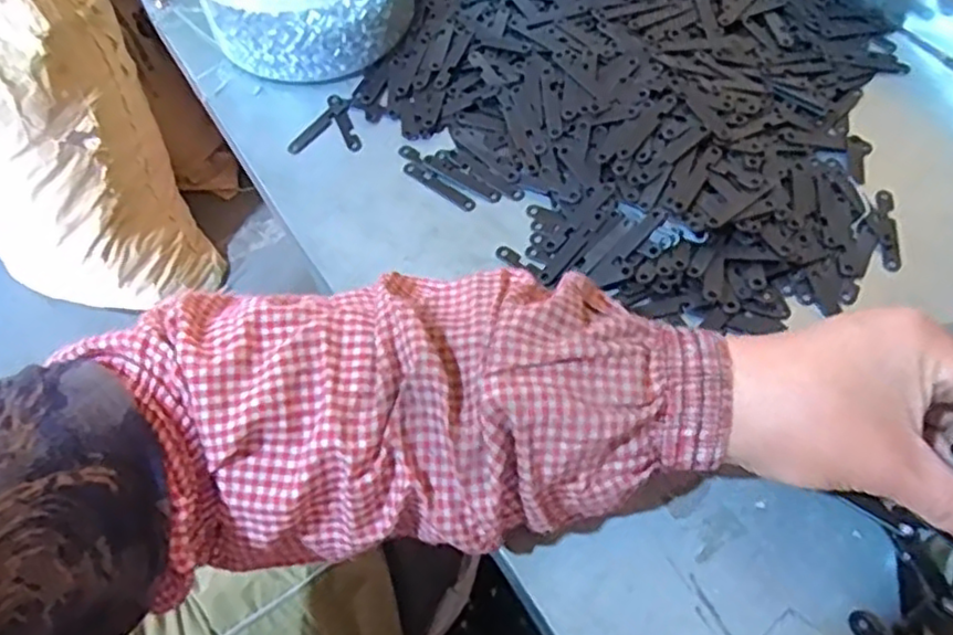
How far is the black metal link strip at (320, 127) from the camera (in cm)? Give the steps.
Opposite edges: (344, 99), (294, 155)
Physical span: about 4.7 cm
Span in the image = sqrt((344 - 294)^2 + (155 - 99)^2) = 75 px
Focal length: about 730 px
Distance = focal length * physical span / span in the image = 730 * 4.7 / 75 = 45.7 cm
